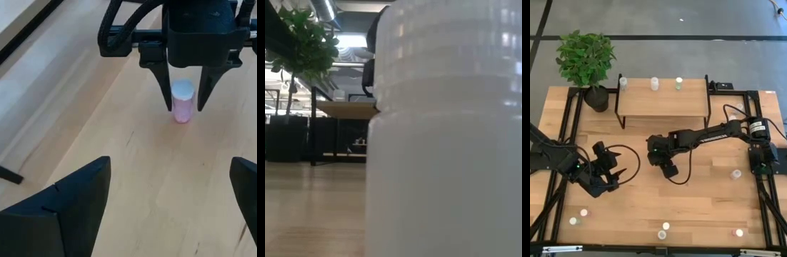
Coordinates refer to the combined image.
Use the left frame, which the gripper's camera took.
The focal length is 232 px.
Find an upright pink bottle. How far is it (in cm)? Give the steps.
Pixel: (183, 101)
Edge pixels: (172, 101), (193, 101)
Size in pixels = 193 - 172 = 21 px
Real size ≈ 2.5 cm
Distance = focal length × real size / size in pixels = 232 × 2.5 / 21 = 27.6 cm
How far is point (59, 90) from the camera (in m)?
0.381
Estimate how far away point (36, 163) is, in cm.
31.7
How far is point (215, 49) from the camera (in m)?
0.171
